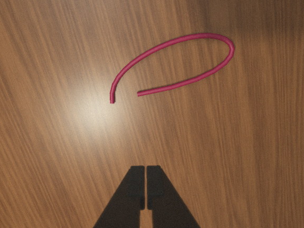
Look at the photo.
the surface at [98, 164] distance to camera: 0.310 metres
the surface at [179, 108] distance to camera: 0.283 metres
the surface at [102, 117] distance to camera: 0.286 metres
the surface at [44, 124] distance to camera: 0.289 metres
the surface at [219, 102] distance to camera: 0.281 metres
